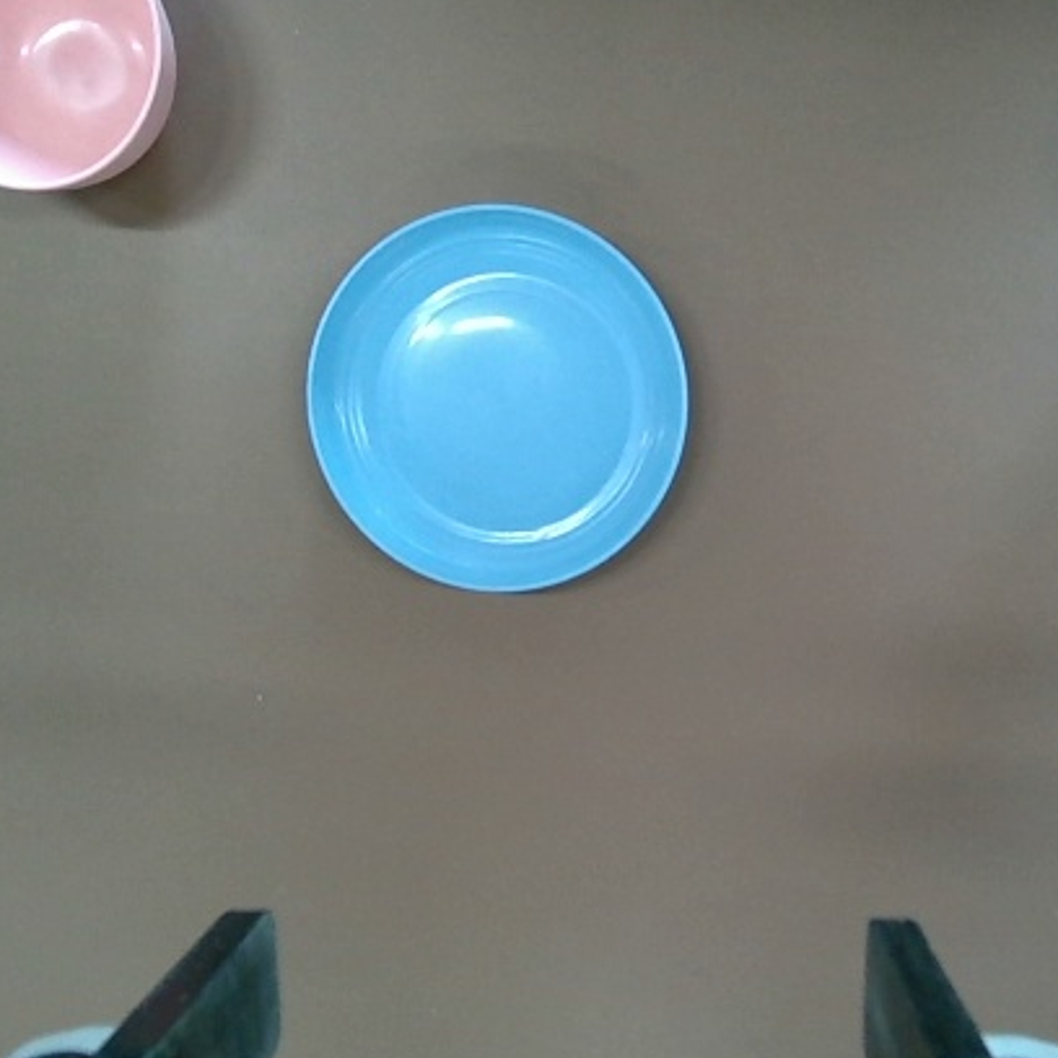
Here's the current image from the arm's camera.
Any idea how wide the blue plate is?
That'd be about 20.1 cm.
